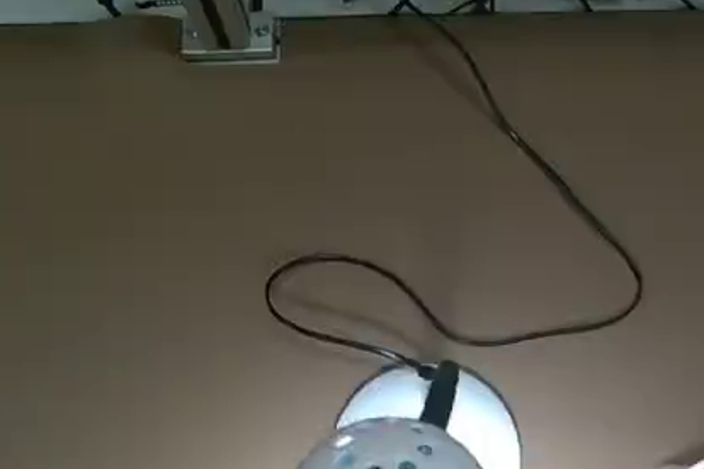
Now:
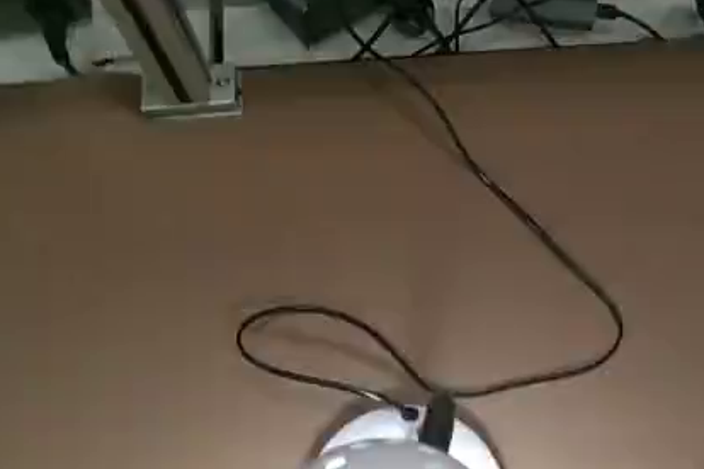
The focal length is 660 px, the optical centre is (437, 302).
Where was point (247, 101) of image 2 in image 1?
[285, 50]
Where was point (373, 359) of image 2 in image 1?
[398, 311]
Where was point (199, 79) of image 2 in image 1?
[240, 26]
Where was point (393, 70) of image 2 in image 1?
[430, 25]
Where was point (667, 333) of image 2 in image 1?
[685, 294]
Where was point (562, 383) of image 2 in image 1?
[581, 336]
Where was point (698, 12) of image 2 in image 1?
out of view
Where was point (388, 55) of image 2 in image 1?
[425, 11]
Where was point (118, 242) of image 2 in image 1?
[155, 181]
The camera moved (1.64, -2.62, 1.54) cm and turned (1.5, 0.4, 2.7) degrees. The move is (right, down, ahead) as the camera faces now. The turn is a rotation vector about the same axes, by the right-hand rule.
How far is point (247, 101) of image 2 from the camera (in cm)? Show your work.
In image 1: (285, 50)
Lens distortion: small
With the camera's turn undone = (285, 50) rotated by (-1.5, -0.4, -2.7) degrees = (270, 77)
Parallax in y = 77 - 101 = -24 px
Pixels from centre = 77 - 302 = -225 px
Depth = (focal length * move down - pixels from centre * move ahead) / parallax = (660 * (-2.62) - (-225) * 1.54) / (-24) = (-1729.2 - (-346.5)) / (-24) = -1382.7 / (-24) = 57.6 cm
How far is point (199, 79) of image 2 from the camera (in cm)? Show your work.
In image 1: (240, 26)
Lens distortion: small
With the camera's turn undone = (240, 26) rotated by (-1.5, -0.4, -2.7) degrees = (225, 55)
Parallax in x = 225 - 199 = 26 px
Pixels from centre = 225 - 437 = -212 px
Depth = (focal length * move right - pixels from centre * move ahead) / parallax = (660 * 1.64 - (-212) * 1.54) / 26 = (1082.4 - (-326.48)) / 26 = 1408.88 / 26 = 54.2 cm
